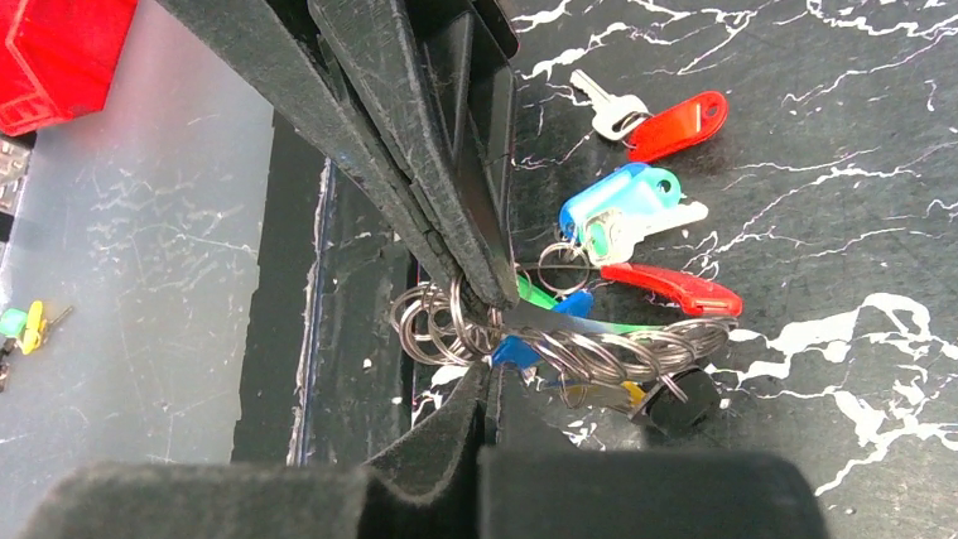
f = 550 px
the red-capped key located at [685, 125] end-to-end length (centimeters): 5
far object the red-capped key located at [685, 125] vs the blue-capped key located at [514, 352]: red-capped key
